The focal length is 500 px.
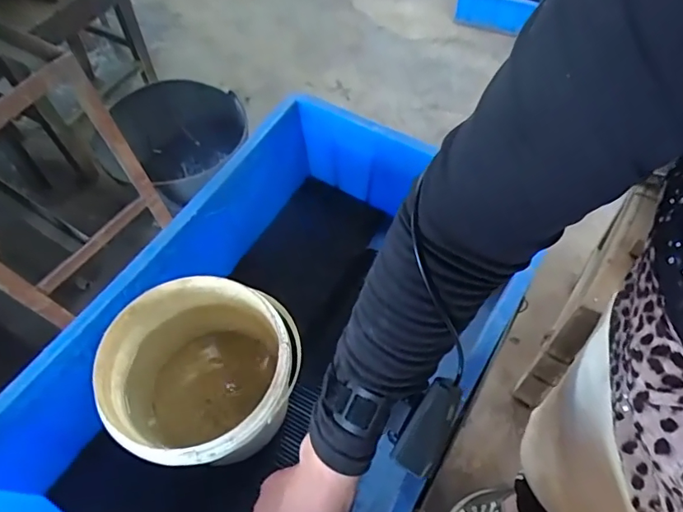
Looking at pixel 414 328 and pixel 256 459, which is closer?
pixel 414 328

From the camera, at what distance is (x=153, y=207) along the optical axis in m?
1.207

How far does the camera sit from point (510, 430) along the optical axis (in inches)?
44.32

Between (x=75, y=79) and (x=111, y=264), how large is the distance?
572 mm

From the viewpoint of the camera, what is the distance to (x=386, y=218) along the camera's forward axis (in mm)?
672

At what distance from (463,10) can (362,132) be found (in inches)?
67.45

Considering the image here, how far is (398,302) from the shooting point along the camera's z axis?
329 millimetres

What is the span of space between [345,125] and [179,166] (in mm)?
1011

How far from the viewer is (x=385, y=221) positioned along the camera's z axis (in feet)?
2.194

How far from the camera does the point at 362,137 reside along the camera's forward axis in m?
0.589

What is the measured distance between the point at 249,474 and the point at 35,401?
21.1 centimetres

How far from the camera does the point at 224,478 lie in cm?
52.1

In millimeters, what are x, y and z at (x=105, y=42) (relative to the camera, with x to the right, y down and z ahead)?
(-781, -713, 1710)

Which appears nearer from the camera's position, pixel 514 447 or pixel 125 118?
pixel 514 447

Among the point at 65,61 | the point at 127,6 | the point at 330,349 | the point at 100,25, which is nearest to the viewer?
the point at 330,349

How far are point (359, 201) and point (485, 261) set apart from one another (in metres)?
0.394

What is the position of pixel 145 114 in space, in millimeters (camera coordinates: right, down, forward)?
(-550, -401, 1442)

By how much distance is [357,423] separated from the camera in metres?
0.356

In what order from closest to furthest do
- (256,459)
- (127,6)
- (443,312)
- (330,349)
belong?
(443,312)
(256,459)
(330,349)
(127,6)

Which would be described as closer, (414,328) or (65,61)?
(414,328)

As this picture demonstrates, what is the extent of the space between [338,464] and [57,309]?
0.990 m

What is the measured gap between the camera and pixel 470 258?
1.007 ft

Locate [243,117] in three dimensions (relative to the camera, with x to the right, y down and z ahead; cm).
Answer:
(-27.7, -39.6, 143.7)
